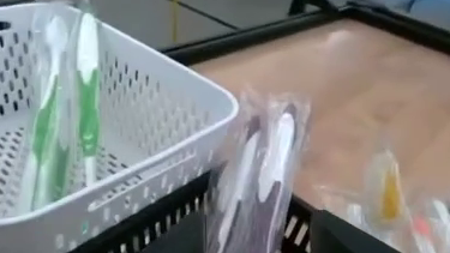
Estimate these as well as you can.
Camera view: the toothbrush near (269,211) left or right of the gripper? right
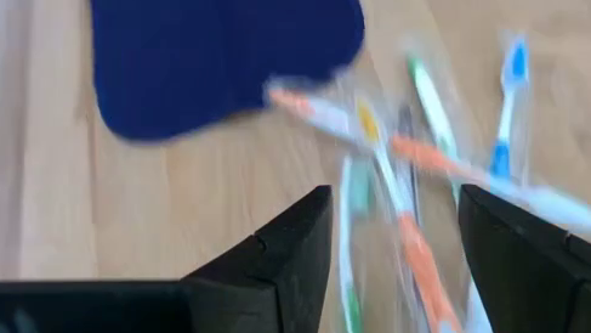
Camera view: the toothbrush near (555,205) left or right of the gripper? right
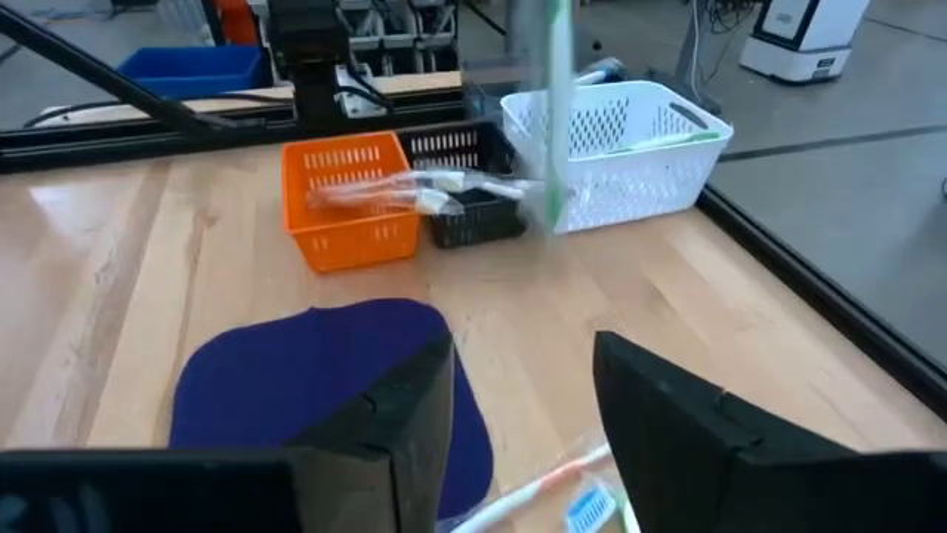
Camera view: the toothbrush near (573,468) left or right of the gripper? right
